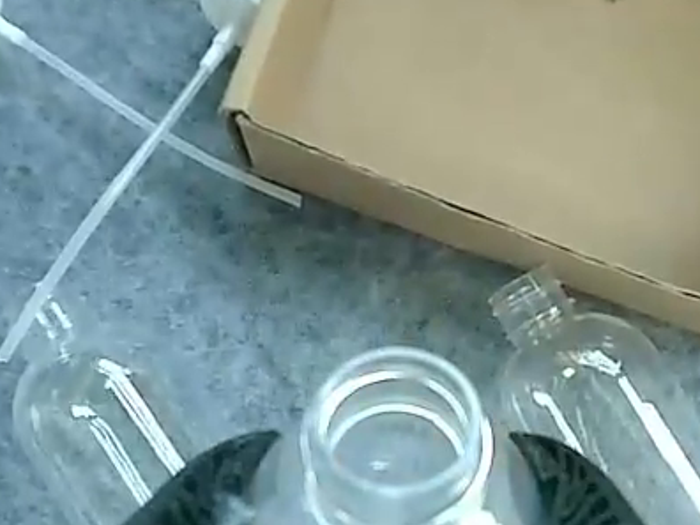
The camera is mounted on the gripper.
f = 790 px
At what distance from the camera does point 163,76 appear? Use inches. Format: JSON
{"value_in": 9.3}

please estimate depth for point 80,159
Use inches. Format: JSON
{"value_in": 9.1}

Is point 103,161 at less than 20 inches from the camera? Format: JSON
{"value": true}

